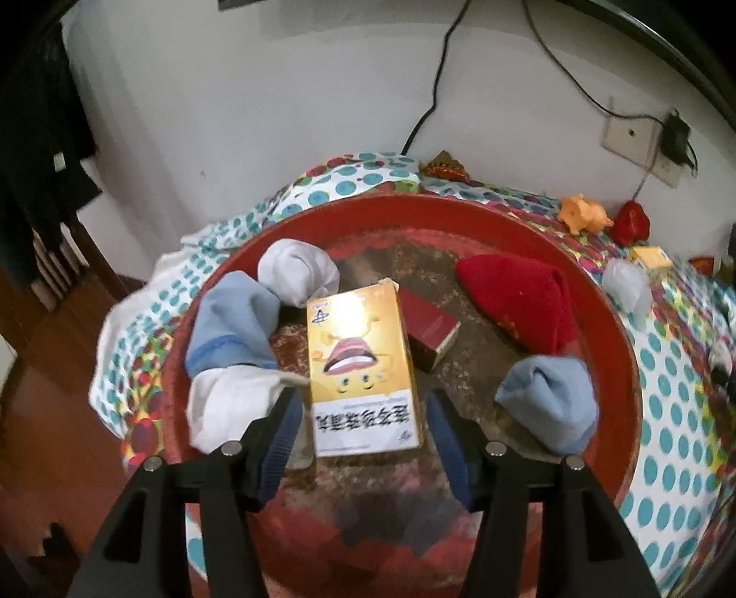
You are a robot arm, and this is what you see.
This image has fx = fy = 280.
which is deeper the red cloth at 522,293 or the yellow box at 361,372 The red cloth.
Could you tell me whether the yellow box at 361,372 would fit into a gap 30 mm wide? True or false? false
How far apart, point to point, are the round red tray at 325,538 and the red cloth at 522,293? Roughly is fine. It's about 189 mm.
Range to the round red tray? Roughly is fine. Roughly 116 mm from the viewpoint.
